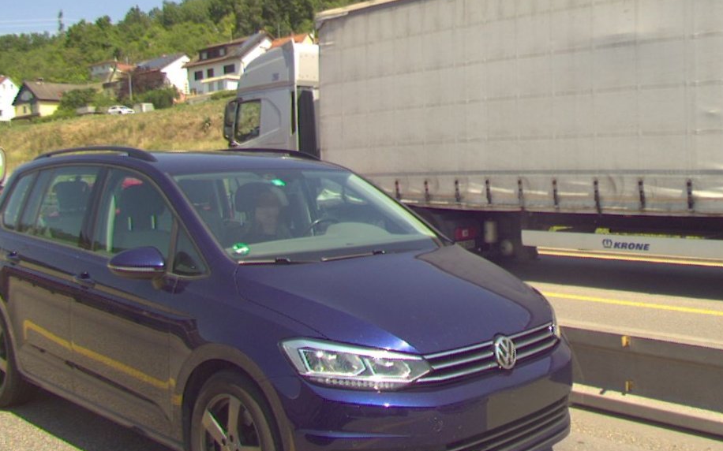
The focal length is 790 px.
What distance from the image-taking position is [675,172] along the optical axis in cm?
845

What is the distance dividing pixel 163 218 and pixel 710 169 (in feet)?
18.5

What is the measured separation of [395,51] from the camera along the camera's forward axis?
11596mm

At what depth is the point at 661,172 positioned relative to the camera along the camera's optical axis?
8.59m

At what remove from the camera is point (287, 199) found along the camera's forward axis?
5.51 metres

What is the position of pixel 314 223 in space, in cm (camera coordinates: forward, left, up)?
(544, 30, 2)

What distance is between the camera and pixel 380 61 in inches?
468

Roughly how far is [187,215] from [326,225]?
1217 millimetres

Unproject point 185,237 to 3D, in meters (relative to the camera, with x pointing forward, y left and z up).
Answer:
(5.91, 1.25, -0.08)

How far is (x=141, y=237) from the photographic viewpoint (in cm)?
451

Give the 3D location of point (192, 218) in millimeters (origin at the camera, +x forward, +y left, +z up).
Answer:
(6023, 1221, 61)

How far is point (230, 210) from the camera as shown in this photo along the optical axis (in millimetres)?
6255

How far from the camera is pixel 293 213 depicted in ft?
17.8

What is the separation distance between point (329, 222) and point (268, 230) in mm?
567

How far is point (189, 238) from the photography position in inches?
234
